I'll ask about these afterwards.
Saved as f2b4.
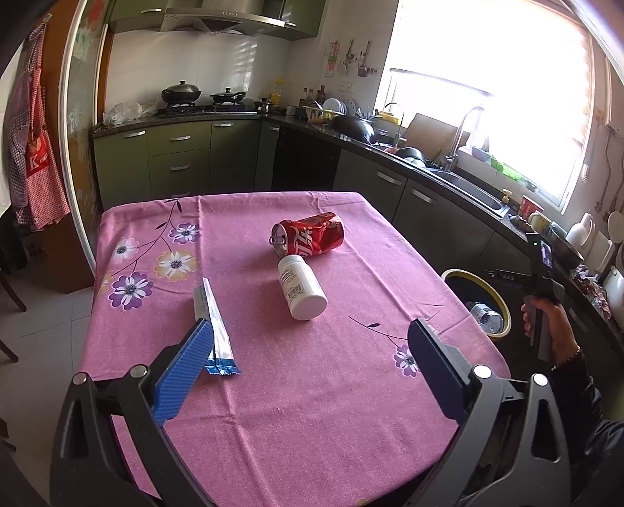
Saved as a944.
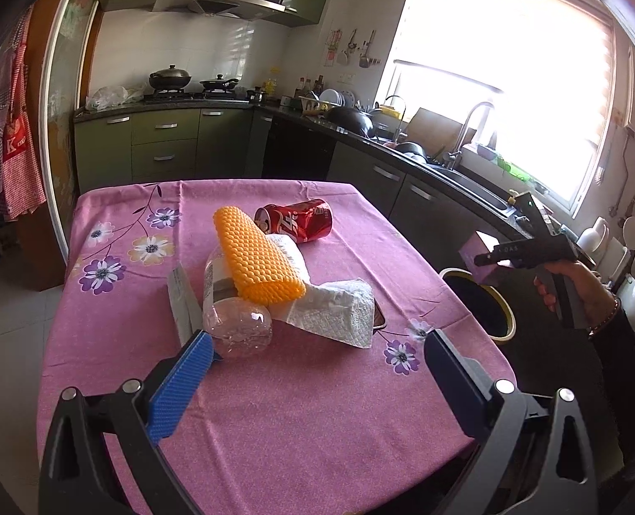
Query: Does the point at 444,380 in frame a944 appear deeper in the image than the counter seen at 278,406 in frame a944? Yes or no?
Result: no
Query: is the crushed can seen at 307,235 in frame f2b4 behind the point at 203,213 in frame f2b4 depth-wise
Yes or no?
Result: no
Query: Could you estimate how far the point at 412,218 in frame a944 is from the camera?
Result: The z-distance from the camera to the point at 412,218 in frame a944 is 35.6in.
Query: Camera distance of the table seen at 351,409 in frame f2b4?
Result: Seen from the camera, the table seen at 351,409 in frame f2b4 lies at a depth of 8.1in.
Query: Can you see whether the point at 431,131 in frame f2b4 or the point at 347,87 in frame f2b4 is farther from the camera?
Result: Between the point at 431,131 in frame f2b4 and the point at 347,87 in frame f2b4, the more distant from the lens is the point at 347,87 in frame f2b4.
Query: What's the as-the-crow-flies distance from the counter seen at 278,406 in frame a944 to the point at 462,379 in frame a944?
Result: The 3D distance between the counter seen at 278,406 in frame a944 and the point at 462,379 in frame a944 comes to 6.7in.
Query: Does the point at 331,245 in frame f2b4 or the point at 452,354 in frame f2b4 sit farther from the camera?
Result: Of the point at 331,245 in frame f2b4 and the point at 452,354 in frame f2b4, the more remote from the camera is the point at 331,245 in frame f2b4.
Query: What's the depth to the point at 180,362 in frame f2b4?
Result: The distance between the camera and the point at 180,362 in frame f2b4 comes out to 3.0in.
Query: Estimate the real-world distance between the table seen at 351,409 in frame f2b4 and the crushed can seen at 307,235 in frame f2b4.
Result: The estimated distance from the crushed can seen at 307,235 in frame f2b4 to the table seen at 351,409 in frame f2b4 is 9.5in.
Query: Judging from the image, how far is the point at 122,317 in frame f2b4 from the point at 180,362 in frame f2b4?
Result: The point at 122,317 in frame f2b4 and the point at 180,362 in frame f2b4 are 9.4in apart.
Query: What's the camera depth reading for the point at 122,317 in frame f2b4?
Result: The depth of the point at 122,317 in frame f2b4 is 8.8in.
